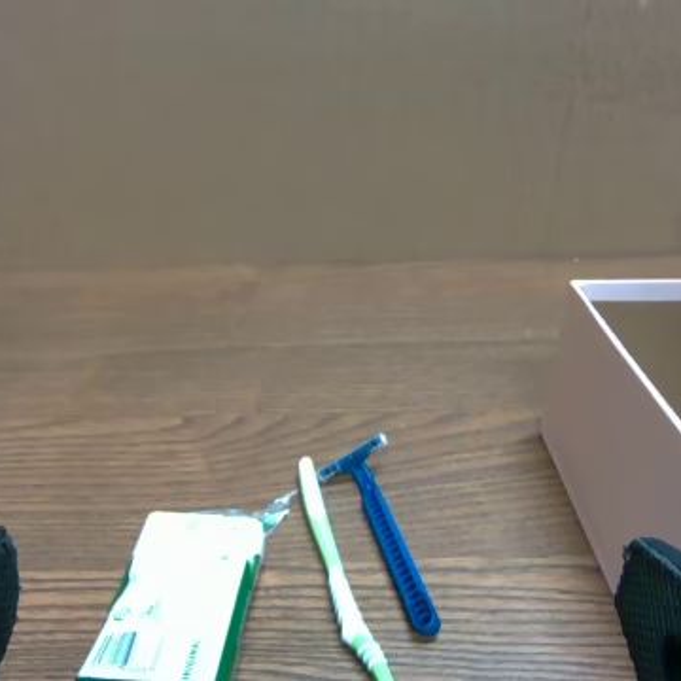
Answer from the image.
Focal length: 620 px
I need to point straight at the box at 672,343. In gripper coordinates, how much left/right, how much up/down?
It's 19.8 centimeters right and 8.0 centimeters down in the gripper's frame.

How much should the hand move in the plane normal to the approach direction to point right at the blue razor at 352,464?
You'd move 1.7 centimeters right and 14.3 centimeters down.

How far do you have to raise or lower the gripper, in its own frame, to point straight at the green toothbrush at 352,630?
Move the gripper 15.0 centimeters down.

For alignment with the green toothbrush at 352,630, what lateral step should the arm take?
About 1.3 centimeters right.

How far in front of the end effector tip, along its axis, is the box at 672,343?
Estimated 24.0 centimeters.

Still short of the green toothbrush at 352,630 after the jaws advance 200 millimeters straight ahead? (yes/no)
no

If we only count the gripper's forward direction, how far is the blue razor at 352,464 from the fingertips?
Looks like 21.2 centimeters.

